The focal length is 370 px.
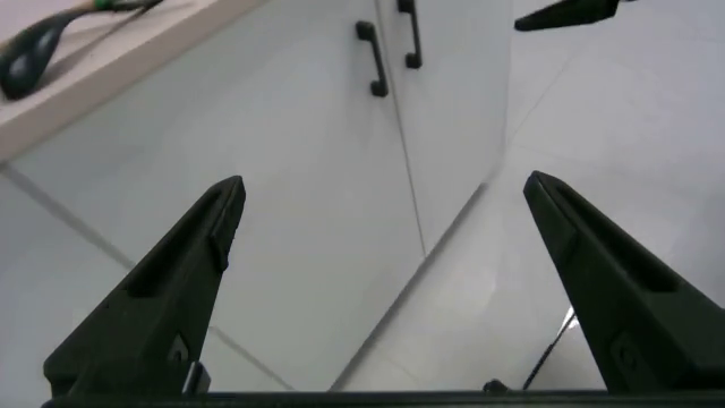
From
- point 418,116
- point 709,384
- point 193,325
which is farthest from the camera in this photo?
point 418,116

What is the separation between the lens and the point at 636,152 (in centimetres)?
104.6

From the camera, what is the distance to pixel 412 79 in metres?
0.580

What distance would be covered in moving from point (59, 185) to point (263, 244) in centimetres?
22.0

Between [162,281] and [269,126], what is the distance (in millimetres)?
344

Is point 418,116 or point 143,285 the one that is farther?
point 418,116

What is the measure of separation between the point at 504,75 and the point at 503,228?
1.322 feet

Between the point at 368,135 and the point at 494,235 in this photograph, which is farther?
the point at 494,235

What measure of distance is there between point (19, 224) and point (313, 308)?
39.0cm

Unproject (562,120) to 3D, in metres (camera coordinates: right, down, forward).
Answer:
(0.670, -0.288, 1.213)

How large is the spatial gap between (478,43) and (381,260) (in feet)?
1.470

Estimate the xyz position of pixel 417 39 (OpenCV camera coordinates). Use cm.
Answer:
(8.0, -23.4, 51.2)

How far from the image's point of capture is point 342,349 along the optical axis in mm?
706

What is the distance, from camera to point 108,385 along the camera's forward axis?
0.208ft

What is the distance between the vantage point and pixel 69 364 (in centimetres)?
6.6

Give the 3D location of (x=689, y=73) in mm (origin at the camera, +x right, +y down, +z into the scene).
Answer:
(1086, -443, 1204)

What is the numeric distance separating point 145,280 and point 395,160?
554mm

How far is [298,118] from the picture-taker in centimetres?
43.9

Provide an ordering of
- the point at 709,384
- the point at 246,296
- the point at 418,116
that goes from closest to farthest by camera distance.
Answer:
the point at 709,384, the point at 246,296, the point at 418,116

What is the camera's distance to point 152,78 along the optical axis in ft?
0.995

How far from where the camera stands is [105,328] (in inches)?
2.90

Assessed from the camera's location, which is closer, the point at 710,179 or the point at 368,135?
the point at 368,135

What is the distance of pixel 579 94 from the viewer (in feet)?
4.170
